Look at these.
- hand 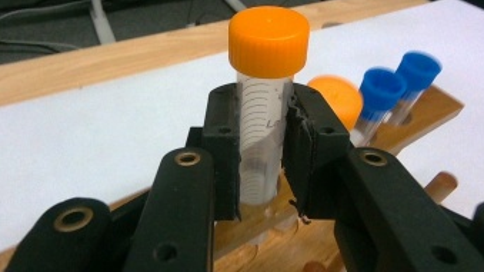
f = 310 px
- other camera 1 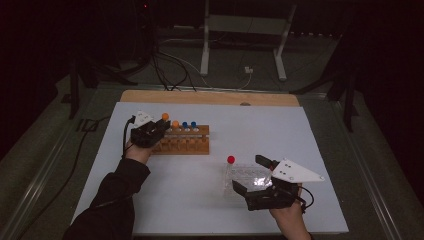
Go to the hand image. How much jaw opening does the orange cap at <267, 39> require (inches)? 0.7 in
